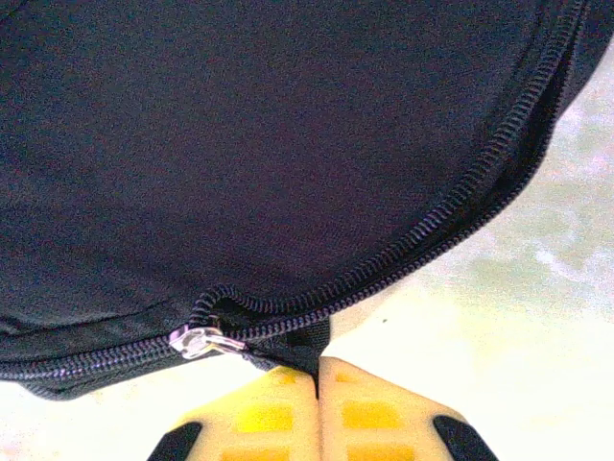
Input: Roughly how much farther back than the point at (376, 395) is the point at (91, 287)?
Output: about 0.106 m
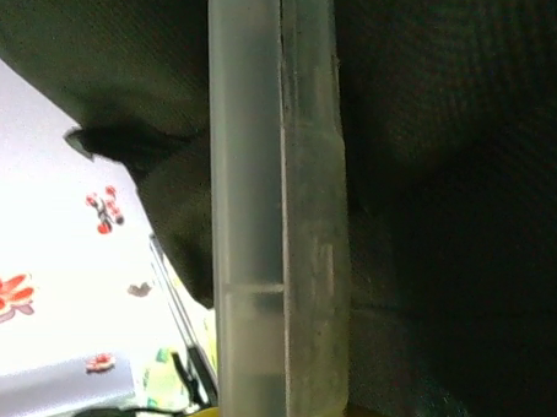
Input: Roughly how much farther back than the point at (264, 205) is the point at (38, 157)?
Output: about 0.498 m
